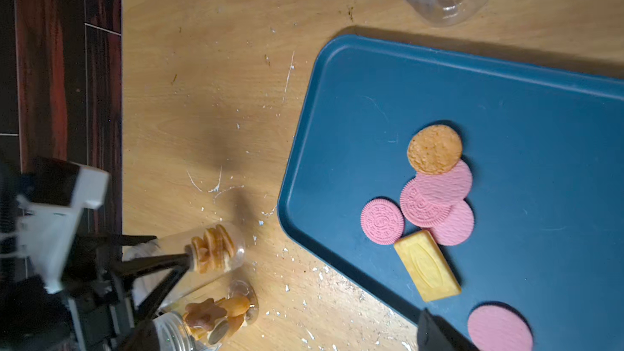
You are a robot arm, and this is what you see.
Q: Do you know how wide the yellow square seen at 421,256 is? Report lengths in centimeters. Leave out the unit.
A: 3
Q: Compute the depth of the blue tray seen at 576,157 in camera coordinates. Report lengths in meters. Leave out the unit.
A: 0.20
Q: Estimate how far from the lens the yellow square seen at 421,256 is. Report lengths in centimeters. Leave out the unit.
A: 25
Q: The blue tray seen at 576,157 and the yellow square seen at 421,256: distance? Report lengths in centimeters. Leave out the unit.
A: 13
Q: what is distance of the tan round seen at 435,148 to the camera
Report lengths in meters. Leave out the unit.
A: 0.25
